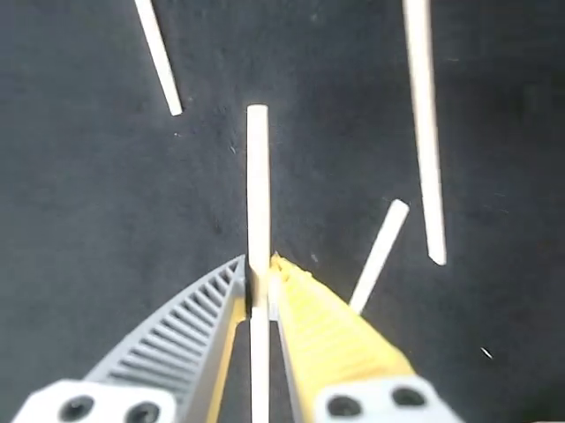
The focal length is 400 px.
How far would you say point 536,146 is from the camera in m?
0.175

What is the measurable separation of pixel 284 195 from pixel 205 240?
48 mm

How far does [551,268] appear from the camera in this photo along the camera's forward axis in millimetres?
195

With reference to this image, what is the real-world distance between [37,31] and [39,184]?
72 mm

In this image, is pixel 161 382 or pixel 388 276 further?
pixel 388 276

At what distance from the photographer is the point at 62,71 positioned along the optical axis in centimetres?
17.9

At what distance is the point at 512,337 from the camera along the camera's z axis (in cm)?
21.0

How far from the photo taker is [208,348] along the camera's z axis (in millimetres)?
89

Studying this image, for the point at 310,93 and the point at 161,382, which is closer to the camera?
the point at 161,382

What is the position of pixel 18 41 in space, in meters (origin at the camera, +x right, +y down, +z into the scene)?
(-0.111, -0.072, 0.175)

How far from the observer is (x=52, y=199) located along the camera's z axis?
204 millimetres

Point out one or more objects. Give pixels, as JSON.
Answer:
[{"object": "stick", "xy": [258, 176]}]

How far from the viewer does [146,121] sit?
0.185 m

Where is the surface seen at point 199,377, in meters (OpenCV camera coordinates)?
(-0.015, 0.034, 0.081)

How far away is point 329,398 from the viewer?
74mm

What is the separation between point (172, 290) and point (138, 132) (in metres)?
0.086

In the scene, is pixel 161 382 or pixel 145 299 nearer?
pixel 161 382

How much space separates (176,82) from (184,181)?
4.6cm
